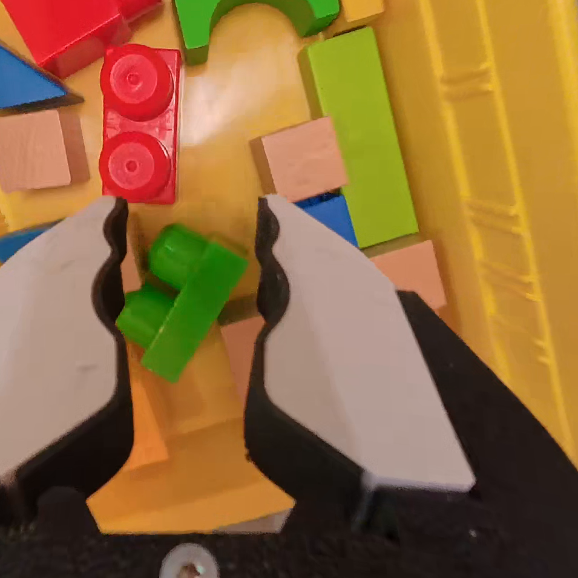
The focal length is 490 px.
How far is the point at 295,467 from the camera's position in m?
0.075

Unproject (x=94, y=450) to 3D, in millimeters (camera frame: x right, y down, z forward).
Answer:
(-28, 23, 68)

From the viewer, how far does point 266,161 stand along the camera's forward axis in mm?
197

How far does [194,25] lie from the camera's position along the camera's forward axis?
0.174 meters

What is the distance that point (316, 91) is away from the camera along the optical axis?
8.10 inches

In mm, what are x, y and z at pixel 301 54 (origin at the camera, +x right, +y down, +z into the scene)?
(3, -102, 207)

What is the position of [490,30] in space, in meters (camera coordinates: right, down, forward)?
(0.057, -0.077, 0.152)

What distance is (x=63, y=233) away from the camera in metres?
0.099

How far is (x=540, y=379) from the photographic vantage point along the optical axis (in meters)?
0.197

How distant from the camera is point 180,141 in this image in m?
0.205

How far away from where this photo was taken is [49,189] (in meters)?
0.206

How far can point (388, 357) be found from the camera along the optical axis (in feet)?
0.276
